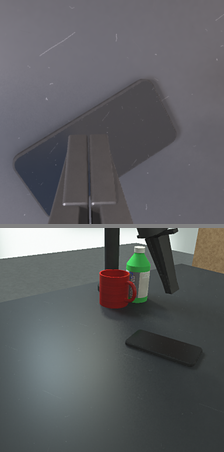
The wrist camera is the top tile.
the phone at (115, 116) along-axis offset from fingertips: 10 cm
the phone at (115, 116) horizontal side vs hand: right
